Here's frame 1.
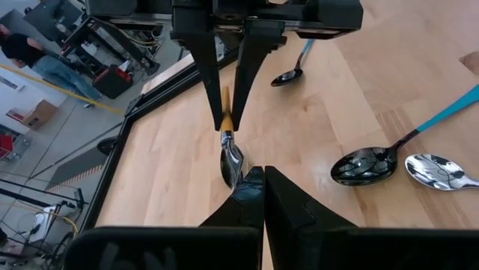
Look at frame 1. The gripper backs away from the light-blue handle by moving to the left.
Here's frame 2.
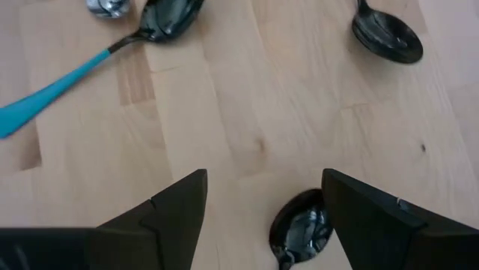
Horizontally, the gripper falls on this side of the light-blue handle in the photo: right
